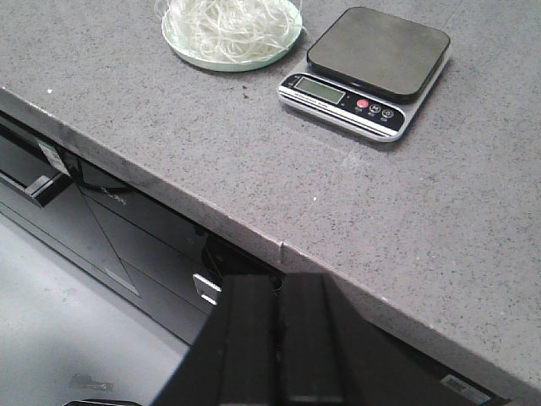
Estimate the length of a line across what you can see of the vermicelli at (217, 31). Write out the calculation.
Actual size ≈ 15.9 cm
Endpoints: (171, 31), (297, 31)
Size in pixels = 297 − 171 = 126 px
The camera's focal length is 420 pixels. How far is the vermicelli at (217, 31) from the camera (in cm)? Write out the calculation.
Distance = focal length × actual size / size in pixels = 420 × 15.9 / 126 = 53.0 cm
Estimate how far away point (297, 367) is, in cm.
7.6
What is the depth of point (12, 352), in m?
1.16
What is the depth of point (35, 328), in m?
1.20
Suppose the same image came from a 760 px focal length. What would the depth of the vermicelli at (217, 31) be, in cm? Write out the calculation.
Distance = focal length × actual size / size in pixels = 760 × 15.9 / 126 = 95.9 cm
